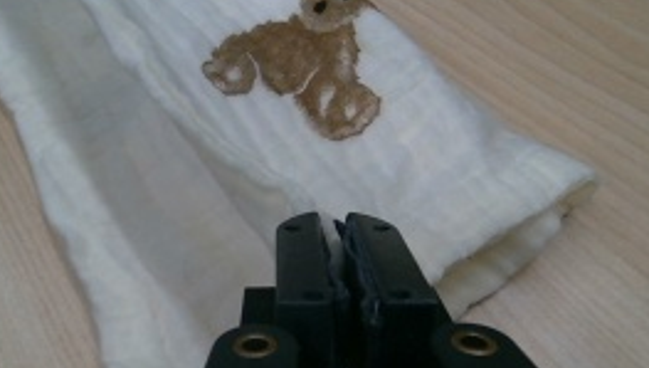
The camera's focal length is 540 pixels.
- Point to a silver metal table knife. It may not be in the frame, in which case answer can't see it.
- can't see it
- Can you tell how far the cloth @ 173,85 is from the camera? It may not be in the frame, in which case answer can't see it.
- ~19.1 cm.
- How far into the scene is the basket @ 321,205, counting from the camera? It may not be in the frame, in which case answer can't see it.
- can't see it
